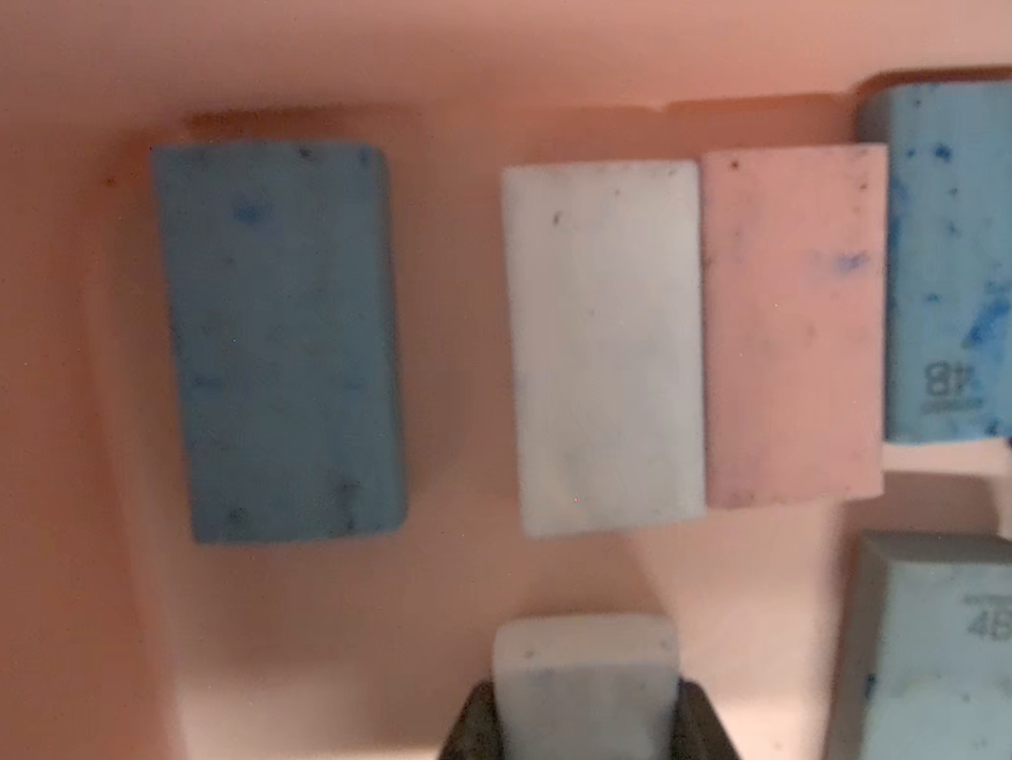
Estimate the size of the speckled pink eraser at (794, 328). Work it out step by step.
Physical size ≈ 4.4 cm
Edge pixels: (794, 148), (794, 502)
Size in the image = 502 - 148 = 354 px
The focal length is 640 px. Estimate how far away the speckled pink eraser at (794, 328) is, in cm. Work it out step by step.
Distance = focal length * physical size / size in the image = 640 * 4.4 / 354 = 8.0 cm
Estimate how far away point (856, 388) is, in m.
0.086
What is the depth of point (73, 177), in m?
0.074
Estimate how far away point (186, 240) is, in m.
0.073
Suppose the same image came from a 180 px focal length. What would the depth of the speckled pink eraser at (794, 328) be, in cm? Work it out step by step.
Distance = focal length * physical size / size in the image = 180 * 4.4 / 354 = 2.2 cm
